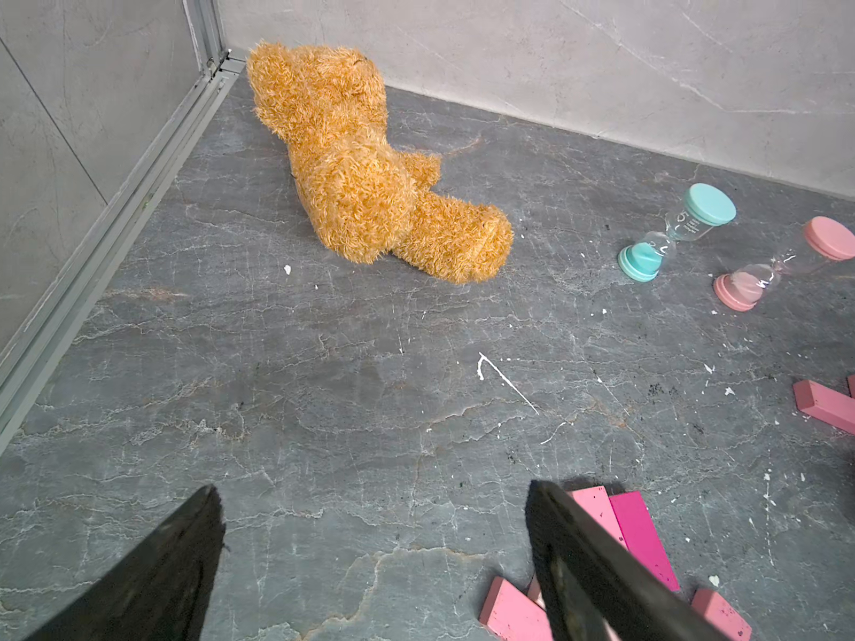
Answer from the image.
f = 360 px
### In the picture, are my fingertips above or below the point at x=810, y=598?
Above

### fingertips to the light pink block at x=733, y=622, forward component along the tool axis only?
Roughly 7 cm

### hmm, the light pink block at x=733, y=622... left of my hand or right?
Right

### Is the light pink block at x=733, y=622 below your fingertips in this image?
Yes

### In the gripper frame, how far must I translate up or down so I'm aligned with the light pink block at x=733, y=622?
20 cm down

